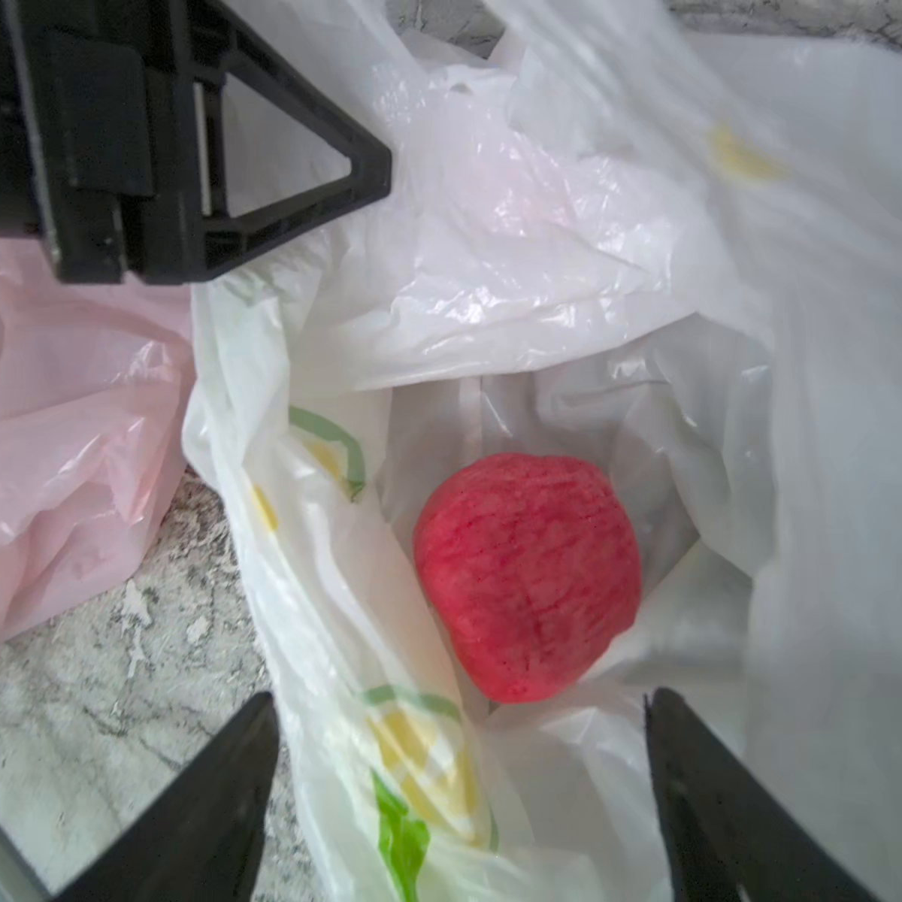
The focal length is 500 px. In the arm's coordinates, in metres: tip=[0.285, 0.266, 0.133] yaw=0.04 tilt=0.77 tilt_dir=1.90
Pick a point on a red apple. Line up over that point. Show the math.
Red apple: pixel (530, 577)
Going straight down, the gripper lands at: (519, 674)
Offset right in the image ≈ 0.005 m
Offset up in the image ≈ 0.026 m
Image right, in the arm's axes = (cos(yaw), sin(yaw)) = (cos(0.04), sin(0.04)) = (0.999, 0.040)
Image up, in the arm's axes = (-sin(yaw), cos(yaw)) = (-0.040, 0.999)
Move = offset right · image right + offset up · image up = 0.005 · (0.999, 0.040) + 0.026 · (-0.040, 0.999) = (0.004, 0.026) m
Goal = tip + move = (0.285, 0.266) + (0.004, 0.026) = (0.289, 0.292) m
Length of the move = √(0.004² + 0.026²) = 0.026 m
Lined up to begin with (within 0.02 m)? 0.026 ≥ 0.02, so no
